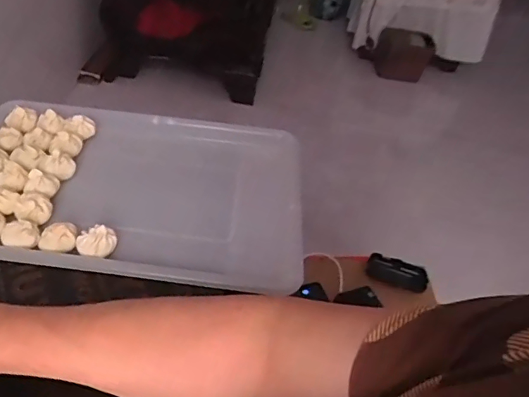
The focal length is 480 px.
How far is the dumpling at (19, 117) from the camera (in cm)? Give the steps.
Edges: (8, 113), (36, 125)
Physical size ≈ 3.6 cm
Apparent size = √((36 - 8)² + (125 - 113)²) = 30 px
Depth = focal length · physical size / apparent size = 480 · 3.6 / 30 = 57.6 cm
